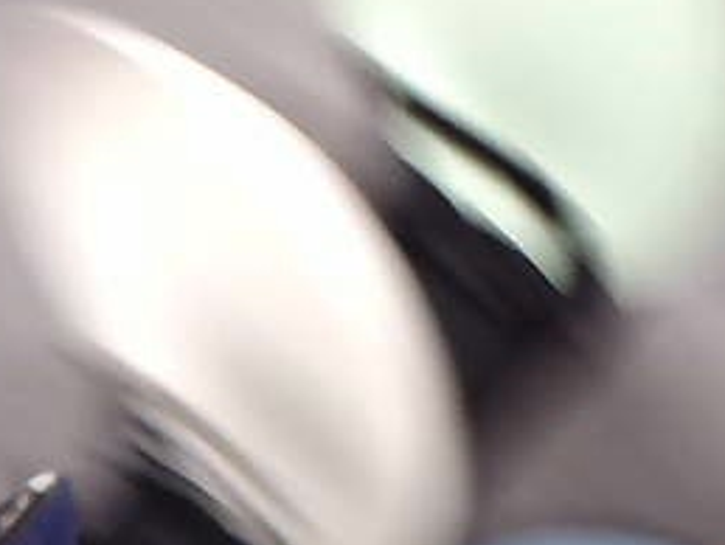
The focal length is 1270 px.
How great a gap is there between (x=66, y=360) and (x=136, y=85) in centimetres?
18.1

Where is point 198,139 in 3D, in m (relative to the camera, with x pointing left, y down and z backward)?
(0.052, -0.043, -0.413)

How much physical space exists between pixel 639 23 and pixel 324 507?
0.643 feet

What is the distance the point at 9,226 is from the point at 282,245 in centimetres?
25.2

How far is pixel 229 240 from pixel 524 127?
0.398ft

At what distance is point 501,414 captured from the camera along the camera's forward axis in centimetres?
47.7

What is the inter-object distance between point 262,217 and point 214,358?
0.085 m

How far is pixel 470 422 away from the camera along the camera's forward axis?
47.6 cm

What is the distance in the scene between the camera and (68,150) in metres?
0.461

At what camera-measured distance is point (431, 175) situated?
1.661ft

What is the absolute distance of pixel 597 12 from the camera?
1.446 ft

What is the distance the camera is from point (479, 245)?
1.607 feet

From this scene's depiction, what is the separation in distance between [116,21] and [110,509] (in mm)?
263

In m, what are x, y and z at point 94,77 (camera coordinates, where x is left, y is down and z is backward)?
(0.087, -0.064, -0.425)

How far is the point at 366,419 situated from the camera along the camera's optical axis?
1.239ft

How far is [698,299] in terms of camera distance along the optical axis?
48.0 cm

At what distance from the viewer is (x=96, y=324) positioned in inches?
19.37

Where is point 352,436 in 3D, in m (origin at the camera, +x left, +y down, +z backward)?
(0.003, 0.051, -0.397)
